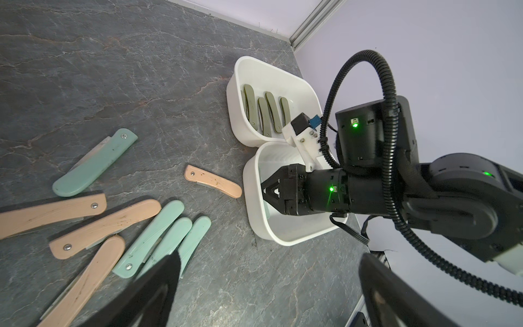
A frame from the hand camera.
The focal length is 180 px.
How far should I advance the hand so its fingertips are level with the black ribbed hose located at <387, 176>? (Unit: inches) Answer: 2.9in
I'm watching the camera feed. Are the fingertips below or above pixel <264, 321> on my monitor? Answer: above
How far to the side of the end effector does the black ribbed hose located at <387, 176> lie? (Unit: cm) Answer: 10.8cm right
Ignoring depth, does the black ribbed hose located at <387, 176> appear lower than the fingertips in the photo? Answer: no
